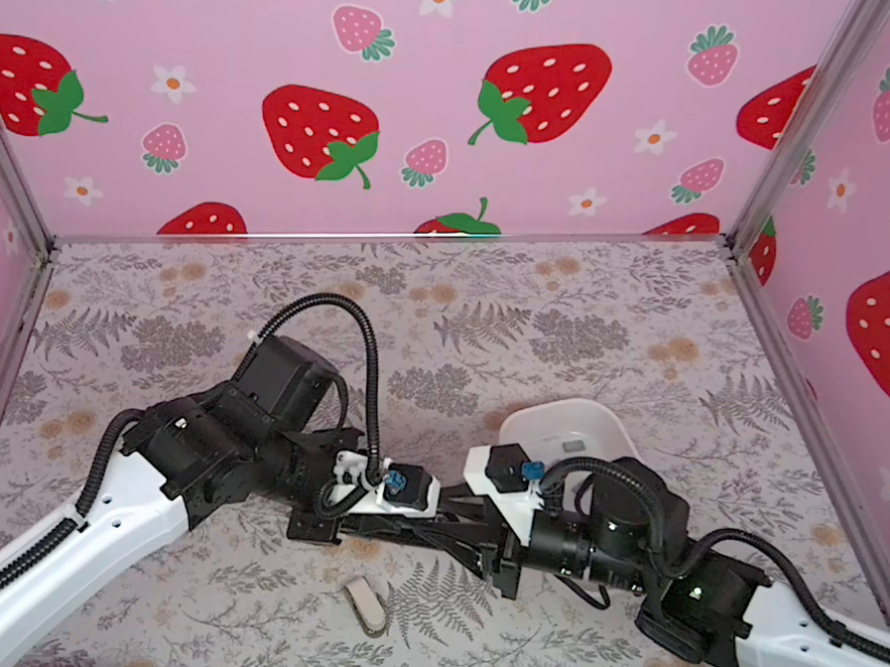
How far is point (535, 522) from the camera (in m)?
0.644
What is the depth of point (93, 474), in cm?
48.3
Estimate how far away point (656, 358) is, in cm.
108.8
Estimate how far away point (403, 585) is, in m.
0.876
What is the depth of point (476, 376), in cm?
106.9
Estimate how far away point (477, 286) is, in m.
1.178
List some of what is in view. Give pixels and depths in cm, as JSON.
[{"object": "beige eraser block", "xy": [361, 594], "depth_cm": 84.3}]
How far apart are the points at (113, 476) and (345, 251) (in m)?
0.777
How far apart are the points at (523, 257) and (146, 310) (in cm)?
61.5
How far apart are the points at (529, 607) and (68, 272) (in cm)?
85.6
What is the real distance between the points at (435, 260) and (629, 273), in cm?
31.4
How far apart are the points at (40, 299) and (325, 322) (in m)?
0.461
